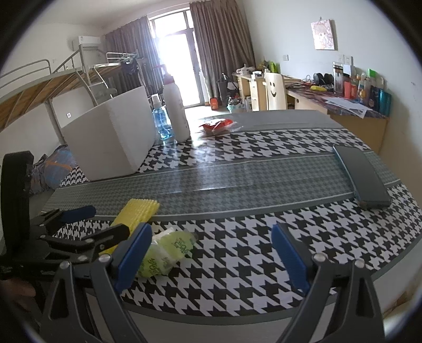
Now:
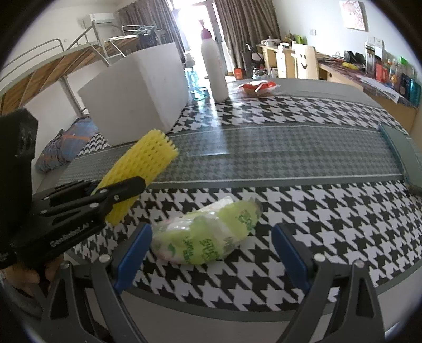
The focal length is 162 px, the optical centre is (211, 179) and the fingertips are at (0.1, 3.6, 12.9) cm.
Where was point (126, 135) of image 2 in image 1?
[102, 172]
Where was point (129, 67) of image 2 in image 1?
[102, 115]
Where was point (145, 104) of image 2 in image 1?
[115, 148]
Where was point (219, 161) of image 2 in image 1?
[171, 199]
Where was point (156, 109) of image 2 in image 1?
[125, 152]
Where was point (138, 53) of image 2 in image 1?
[111, 101]
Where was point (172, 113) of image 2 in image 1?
[139, 155]
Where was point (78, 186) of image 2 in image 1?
[63, 216]
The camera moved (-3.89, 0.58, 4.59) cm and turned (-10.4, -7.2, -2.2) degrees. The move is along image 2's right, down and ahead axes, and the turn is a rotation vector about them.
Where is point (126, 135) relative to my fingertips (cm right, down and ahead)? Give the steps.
Match in image 1: (102, 172)
Lens distortion: too large to triangulate
Depth ≈ 28.7 cm
Right of the camera ≈ -17.0 cm
Down from the camera ≈ -8.9 cm
From the fingertips = (right, down, depth) - fingertips = (-17.0, -8.9, 28.7) - (0.1, 3.6, 12.9) = (-17.1, -12.5, 15.8) cm
Between the fingers? no
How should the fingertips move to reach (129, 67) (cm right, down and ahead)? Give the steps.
Match in image 1: (102, 115)
Lens distortion: too large to triangulate
Depth ≈ 17.6 cm
Right of the camera ≈ -12.3 cm
Down from the camera ≈ -16.8 cm
From the fingertips = (right, down, depth) - fingertips = (-12.3, -16.8, 17.6) - (0.1, 3.6, 12.9) = (-12.4, -20.4, 4.7) cm
Between the fingers? no
